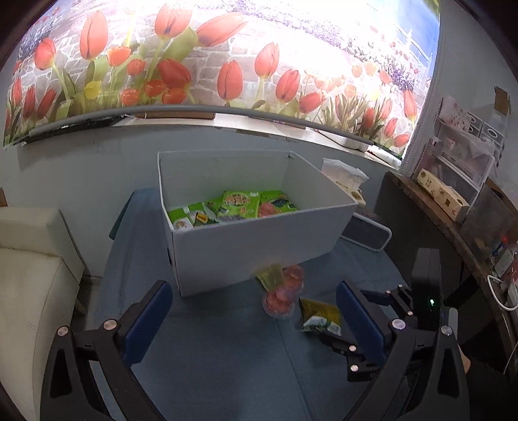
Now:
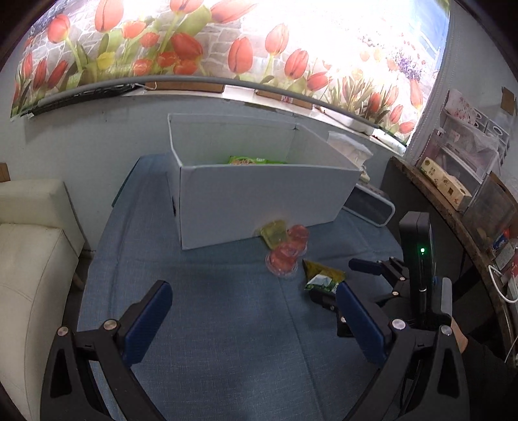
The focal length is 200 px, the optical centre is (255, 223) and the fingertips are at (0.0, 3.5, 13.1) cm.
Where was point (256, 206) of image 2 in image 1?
[251, 255]
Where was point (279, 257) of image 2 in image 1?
[276, 299]
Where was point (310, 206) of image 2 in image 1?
[305, 245]
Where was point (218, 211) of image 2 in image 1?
[214, 263]
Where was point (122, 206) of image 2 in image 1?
[120, 249]
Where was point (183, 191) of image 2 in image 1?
[176, 251]
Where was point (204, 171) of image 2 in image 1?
[196, 234]
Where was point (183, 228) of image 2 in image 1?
[180, 279]
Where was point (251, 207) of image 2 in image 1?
[246, 256]
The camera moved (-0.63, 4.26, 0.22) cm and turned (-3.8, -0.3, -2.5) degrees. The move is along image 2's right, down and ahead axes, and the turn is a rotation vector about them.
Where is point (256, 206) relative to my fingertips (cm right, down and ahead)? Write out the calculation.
Match in image 1: (251, 255)
Lens distortion: small
Without the rotation = (251, 255) rotated by (3.8, 0.3, 2.5) degrees = (251, 241)
Shift in y = 241 - 206 = 35 px
Pixels from centre = 241 - 223 = 18 px
Depth = (focal length * move down - pixels from centre * move ahead) / shift = (200 * 4.26 - 18 * 0.22) / 35 = (852 - 3.96) / 35 = 848.04 / 35 = 24.2 cm
Right of the camera = (x - centre x) * depth / focal length = (256 - 255) * 24.2 / 200 = 0.1 cm
Down from the camera = (y - centre y) * depth / focal length = (206 - 223) * 24.2 / 200 = -2.1 cm
From the fingertips = (right, down, depth) - fingertips = (0.1, -2.1, 24.2) - (0.0, 3.5, 13.1) = (0.1, -5.6, 11.1) cm
Between the fingers? no
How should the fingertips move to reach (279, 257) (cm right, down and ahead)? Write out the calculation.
Match in image 1: (276, 299)
Lens distortion: too large to triangulate
Depth by eye ≈ 25.2 cm
Right of the camera = (x - centre x) * depth / focal length = (279 - 255) * 25.2 / 200 = 3.0 cm
Down from the camera = (y - centre y) * depth / focal length = (257 - 223) * 25.2 / 200 = 4.3 cm
From the fingertips = (right, down, depth) - fingertips = (3.0, 4.3, 25.2) - (0.0, 3.5, 13.1) = (3.0, 0.8, 12.1) cm
Between the fingers? no
